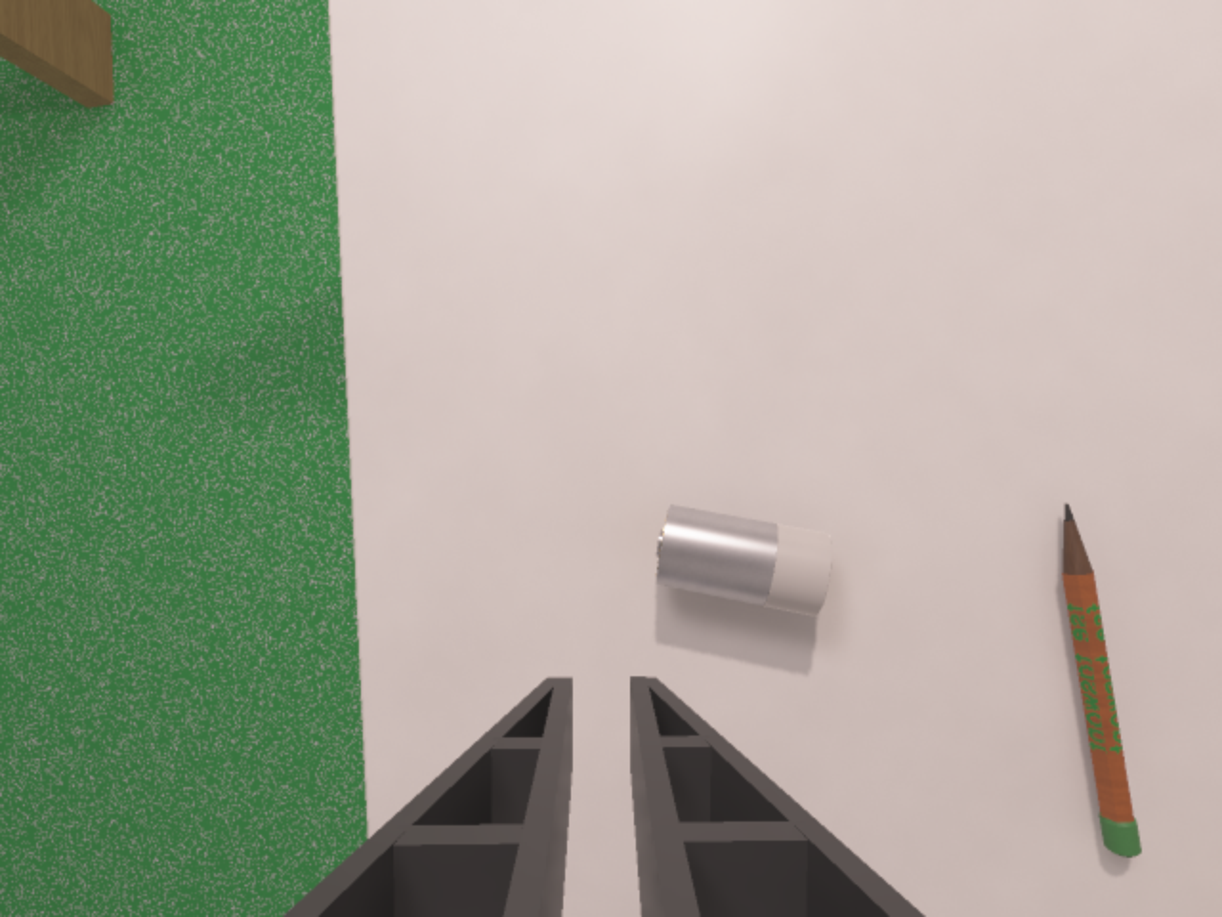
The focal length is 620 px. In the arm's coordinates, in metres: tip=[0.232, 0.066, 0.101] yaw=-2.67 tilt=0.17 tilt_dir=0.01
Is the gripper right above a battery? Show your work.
Battery: pixel (745, 560)
Spot straight below the gripper: (648, 596)
Gap right in the picture ≈ 0.031 m
Gap up in the picture ≈ 0.017 m
Picture right, in the arm's axes = (cos(yaw), sin(yaw)) = (cos(-2.67), sin(-2.67)) = (-0.891, -0.454)
Picture up, in the arm's axes = (-sin(yaw), cos(yaw)) = (0.454, -0.891)
Move = gap right · picture right + gap up · picture up = 0.031 · (-0.891, -0.454) + 0.017 · (0.454, -0.891) = (-0.020, -0.029) m
Target = tip + move = (0.232, 0.066) + (-0.020, -0.029) = (0.212, 0.037) m
Distance to move = √((-0.020)² + (-0.029)²) = 0.035 m
Lined up (within 0.02 m)? 0.035 ≥ 0.02, so no
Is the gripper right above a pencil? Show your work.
Pencil: pixel (1098, 696)
Spot straight below the gripper: (648, 596)
Gap right in the picture ≈ 0.135 m
Gap up in the picture ≈ -0.025 m
Picture right, in the arm's axes = (cos(yaw), sin(yaw)) = (cos(-2.67), sin(-2.67)) = (-0.891, -0.454)
Picture up, in the arm's axes = (-sin(yaw), cos(yaw)) = (0.454, -0.891)
Move = gap right · picture right + gap up · picture up = 0.135 · (-0.891, -0.454) + (-0.025) · (0.454, -0.891) = (-0.132, -0.039) m
Target = tip + move = (0.232, 0.066) + (-0.132, -0.039) = (0.100, 0.027) m
Distance to move = √((-0.132)² + (-0.039)²) = 0.138 m
Lined up (within 0.02 m)? 0.138 ≥ 0.02, so no
